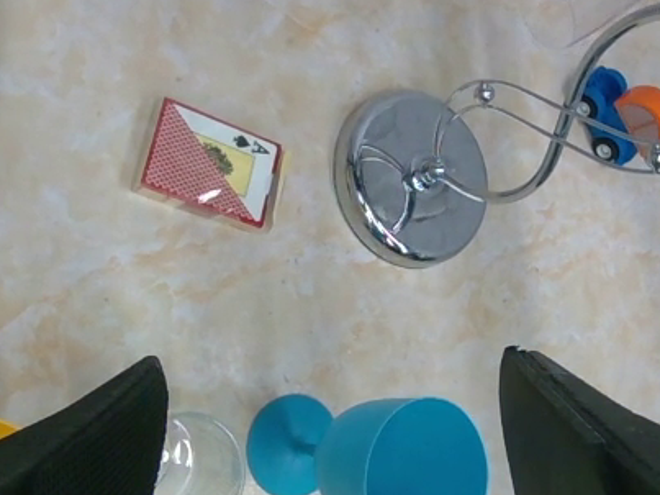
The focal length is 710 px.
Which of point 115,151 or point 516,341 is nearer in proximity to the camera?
point 115,151

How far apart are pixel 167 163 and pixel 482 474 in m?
0.279

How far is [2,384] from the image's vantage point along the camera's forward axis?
42.5 centimetres

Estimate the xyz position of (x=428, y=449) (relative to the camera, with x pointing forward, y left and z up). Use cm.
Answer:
(39.8, -5.6, -11.5)

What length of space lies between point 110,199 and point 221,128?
9.0 centimetres

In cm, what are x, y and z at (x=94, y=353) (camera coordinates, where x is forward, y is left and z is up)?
(45.4, 15.2, -6.8)

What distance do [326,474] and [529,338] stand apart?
0.313 metres

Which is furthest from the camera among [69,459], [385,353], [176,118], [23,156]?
[385,353]

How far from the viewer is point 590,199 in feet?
2.335

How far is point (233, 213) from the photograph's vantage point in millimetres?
494

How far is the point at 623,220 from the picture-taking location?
28.86 inches

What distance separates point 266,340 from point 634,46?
0.552 m

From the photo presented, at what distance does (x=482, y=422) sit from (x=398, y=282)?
0.144 metres

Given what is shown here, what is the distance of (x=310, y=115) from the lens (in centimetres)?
56.1

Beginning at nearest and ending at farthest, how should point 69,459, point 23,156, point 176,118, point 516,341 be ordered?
1. point 69,459
2. point 23,156
3. point 176,118
4. point 516,341

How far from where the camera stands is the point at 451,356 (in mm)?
596

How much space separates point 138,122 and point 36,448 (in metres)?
0.424

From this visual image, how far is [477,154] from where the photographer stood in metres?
0.619

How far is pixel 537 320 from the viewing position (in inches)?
25.64

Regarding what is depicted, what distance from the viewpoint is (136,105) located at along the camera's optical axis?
0.493 meters

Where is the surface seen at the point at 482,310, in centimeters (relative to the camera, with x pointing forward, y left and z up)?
(61.9, -13.4, -5.6)

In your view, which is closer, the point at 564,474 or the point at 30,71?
the point at 564,474

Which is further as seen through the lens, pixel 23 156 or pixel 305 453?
pixel 305 453
